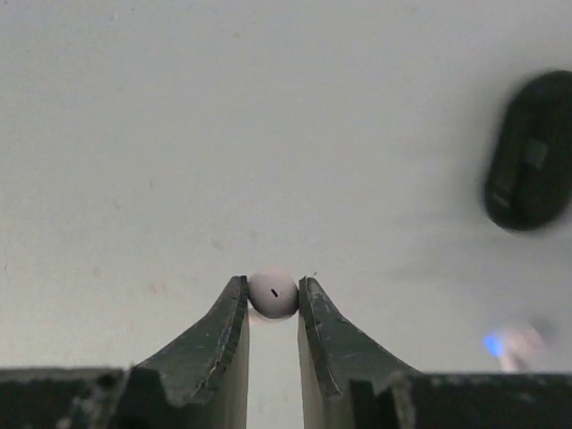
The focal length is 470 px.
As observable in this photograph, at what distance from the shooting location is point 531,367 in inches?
8.78

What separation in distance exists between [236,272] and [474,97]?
5.12 inches

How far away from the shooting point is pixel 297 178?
0.691 ft

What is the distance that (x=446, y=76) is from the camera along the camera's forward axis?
0.20 metres

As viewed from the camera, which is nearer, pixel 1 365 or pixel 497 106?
pixel 497 106

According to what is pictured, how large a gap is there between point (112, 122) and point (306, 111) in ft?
0.28

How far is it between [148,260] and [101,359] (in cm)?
6.1

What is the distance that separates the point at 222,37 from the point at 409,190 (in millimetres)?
104

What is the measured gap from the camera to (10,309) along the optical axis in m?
0.23

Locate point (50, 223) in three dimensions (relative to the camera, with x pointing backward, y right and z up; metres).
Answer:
(-0.221, -0.113, -0.004)

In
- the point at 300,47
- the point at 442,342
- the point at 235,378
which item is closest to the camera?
the point at 235,378

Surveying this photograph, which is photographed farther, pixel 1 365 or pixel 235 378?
pixel 1 365

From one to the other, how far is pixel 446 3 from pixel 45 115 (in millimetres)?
179

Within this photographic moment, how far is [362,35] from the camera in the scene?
19.8 cm

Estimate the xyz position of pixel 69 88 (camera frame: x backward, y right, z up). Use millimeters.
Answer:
(-207, -96, 56)

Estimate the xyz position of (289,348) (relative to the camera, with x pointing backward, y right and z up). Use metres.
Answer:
(-0.228, 0.001, -0.066)

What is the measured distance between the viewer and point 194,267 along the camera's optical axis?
0.22 meters

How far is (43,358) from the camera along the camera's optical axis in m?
0.24

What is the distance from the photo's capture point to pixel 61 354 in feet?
0.77

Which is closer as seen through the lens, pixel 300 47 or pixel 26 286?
pixel 300 47

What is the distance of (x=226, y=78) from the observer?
0.668 ft

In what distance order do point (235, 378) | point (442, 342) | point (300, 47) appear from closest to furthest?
1. point (235, 378)
2. point (300, 47)
3. point (442, 342)

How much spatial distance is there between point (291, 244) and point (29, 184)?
0.13m
